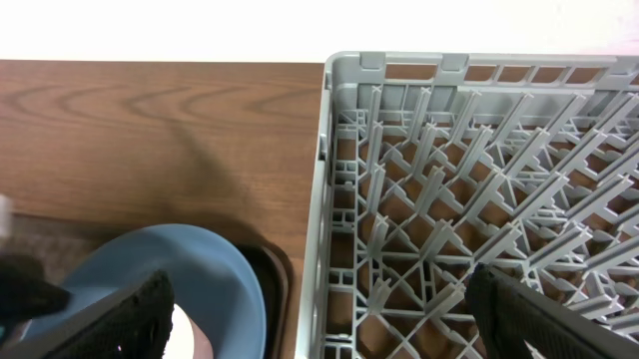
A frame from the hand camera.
(1) Pixel <195, 221> is less than 90 cm from camera, true? Write 1 for yes and 0 for no.
Solution: 1
(2) Is pixel <505, 21> less than 20 cm from the camera? Write 1 for yes and 0 for no.
Solution: 0
(3) For this image, determine the depth of pixel <114, 203>. Reply in plain English.
Solution: Depth: 39.1 cm.
(4) How far off is pixel <497, 107> from whoever took this picture? Reply in plain English.
Solution: I'd estimate 40.3 cm.
